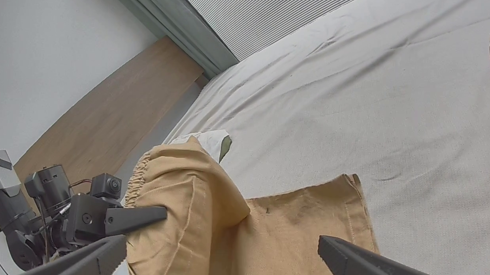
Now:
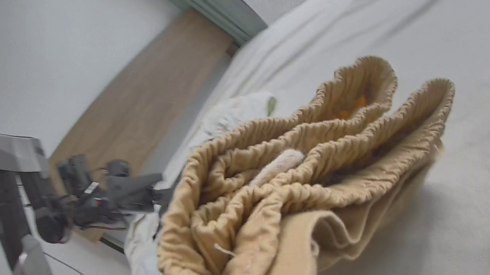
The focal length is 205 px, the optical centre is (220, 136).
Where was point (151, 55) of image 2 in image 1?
[121, 79]
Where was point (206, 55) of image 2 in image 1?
[175, 84]
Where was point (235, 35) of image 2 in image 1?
[206, 68]
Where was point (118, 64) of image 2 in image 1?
[88, 85]
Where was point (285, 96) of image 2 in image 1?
[239, 137]
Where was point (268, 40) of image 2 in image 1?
[234, 78]
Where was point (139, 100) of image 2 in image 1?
[103, 123]
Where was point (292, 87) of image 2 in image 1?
[247, 129]
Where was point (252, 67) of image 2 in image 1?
[217, 103]
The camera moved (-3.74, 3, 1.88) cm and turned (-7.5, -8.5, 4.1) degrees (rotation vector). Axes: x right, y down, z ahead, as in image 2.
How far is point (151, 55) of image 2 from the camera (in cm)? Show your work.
Match in image 1: (121, 79)
Lens distortion: too large to triangulate
Depth ≈ 109.1 cm
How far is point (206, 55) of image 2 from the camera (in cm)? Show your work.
Match in image 1: (175, 84)
Lens distortion: small
Without the rotation = (175, 84) rotated by (7.5, 8.5, -4.1) degrees = (200, 58)
Parallax in x = 200 − 206 = -6 px, too small to triangulate
Depth ≈ 125.7 cm
